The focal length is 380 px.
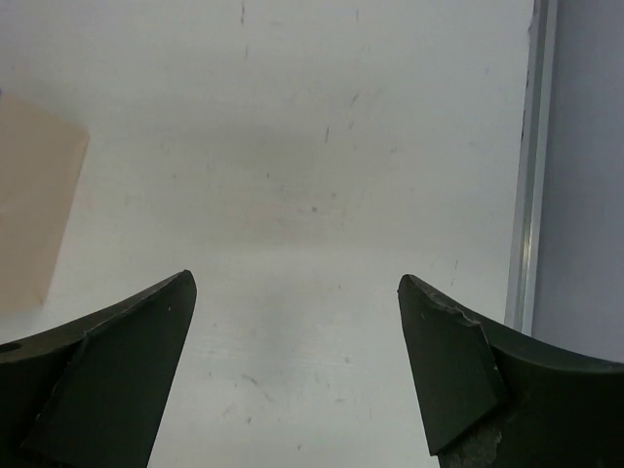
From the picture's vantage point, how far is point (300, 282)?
34.5 cm

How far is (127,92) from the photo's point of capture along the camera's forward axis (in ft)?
1.097

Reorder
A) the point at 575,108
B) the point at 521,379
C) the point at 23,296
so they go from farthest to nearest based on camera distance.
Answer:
the point at 575,108 → the point at 23,296 → the point at 521,379

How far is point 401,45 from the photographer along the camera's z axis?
35.7 centimetres

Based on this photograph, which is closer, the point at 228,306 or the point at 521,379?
the point at 521,379

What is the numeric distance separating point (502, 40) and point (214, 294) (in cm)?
36.5

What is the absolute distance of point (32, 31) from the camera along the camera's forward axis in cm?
32.8

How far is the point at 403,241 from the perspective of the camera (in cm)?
35.4

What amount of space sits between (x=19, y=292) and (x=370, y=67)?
368 mm

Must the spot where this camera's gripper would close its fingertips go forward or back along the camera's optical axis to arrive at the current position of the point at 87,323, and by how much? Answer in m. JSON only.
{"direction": "back", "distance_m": 0.057}

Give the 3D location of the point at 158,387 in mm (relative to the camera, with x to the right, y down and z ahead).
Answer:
(-47, 45, 115)

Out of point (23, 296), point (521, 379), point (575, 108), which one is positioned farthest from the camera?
point (575, 108)

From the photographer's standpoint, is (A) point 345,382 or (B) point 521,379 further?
(A) point 345,382

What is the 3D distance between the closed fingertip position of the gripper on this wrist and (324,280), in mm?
199

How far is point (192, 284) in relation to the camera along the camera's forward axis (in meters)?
0.149

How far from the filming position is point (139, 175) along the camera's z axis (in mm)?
334

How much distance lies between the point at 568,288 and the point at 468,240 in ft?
0.330

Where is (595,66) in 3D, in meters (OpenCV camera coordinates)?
(0.266, -0.162, 0.355)

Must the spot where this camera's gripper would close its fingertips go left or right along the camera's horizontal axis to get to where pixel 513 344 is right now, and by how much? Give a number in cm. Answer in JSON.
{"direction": "right", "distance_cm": 4.9}

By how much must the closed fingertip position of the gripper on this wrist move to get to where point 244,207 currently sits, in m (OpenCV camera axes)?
(-0.055, -0.046, 0.192)

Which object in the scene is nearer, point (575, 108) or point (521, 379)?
point (521, 379)

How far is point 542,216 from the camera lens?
379 mm

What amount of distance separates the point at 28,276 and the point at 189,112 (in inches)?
7.78

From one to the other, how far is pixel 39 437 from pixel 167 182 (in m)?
0.293

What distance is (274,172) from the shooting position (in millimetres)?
345

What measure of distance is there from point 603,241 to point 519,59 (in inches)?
7.41

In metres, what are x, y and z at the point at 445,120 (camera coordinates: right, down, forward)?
(0.126, -0.113, 0.360)
